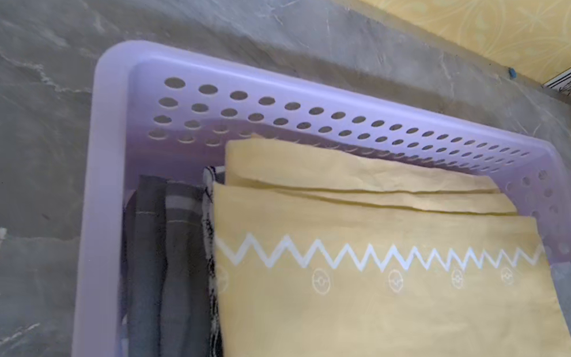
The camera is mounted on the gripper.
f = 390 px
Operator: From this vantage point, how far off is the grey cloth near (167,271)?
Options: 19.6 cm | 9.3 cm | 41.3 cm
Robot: 19.6 cm
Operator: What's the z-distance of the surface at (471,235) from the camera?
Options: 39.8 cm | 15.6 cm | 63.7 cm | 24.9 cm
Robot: 24.9 cm
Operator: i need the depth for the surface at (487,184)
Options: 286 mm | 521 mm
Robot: 286 mm
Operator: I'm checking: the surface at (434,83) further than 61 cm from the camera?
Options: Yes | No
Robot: No
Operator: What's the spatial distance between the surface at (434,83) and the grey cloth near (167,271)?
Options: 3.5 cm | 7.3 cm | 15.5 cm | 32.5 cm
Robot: 32.5 cm
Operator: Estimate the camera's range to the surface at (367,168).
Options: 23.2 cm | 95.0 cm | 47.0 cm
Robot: 23.2 cm
